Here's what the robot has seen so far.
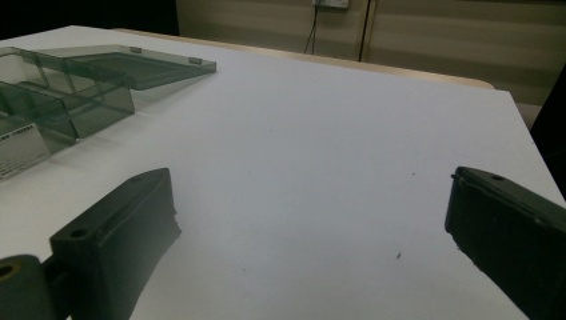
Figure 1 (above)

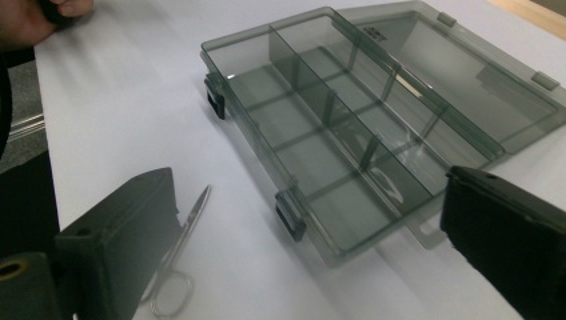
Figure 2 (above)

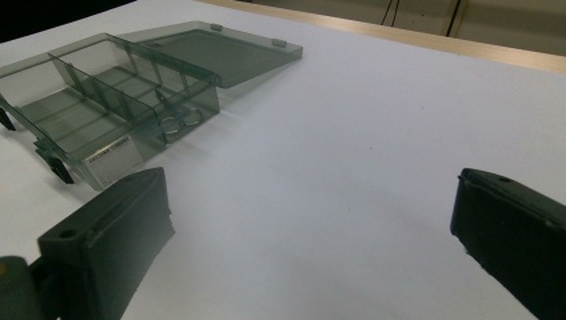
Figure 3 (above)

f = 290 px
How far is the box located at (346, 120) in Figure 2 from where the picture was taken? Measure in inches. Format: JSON {"value_in": 8.2}
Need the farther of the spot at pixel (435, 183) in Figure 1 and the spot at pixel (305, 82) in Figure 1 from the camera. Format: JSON {"value": "spot at pixel (305, 82) in Figure 1"}
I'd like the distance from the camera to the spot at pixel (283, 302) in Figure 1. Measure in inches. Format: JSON {"value_in": 5.6}
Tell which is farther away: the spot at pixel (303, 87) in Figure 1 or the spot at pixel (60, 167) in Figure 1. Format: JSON {"value": "spot at pixel (303, 87) in Figure 1"}
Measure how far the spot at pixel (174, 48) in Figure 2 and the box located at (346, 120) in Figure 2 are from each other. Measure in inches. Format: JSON {"value_in": 7.9}
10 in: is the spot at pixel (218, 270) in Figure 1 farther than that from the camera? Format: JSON {"value": false}
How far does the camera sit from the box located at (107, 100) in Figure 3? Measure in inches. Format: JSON {"value_in": 10.7}
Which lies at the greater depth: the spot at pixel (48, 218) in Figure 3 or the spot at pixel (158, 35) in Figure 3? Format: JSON {"value": "spot at pixel (158, 35) in Figure 3"}
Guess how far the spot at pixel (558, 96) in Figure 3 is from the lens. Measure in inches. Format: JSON {"value_in": 10.5}
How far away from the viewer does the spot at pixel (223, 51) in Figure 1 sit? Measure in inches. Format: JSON {"value_in": 18.7}
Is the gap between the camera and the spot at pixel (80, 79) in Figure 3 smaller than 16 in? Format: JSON {"value": true}
